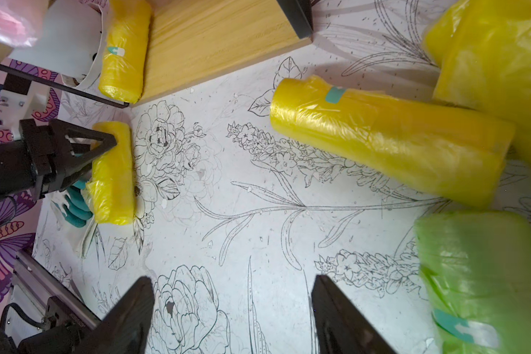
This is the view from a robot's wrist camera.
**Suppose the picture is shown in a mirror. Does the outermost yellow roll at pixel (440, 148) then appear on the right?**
No

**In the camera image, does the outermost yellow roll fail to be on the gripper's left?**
Yes

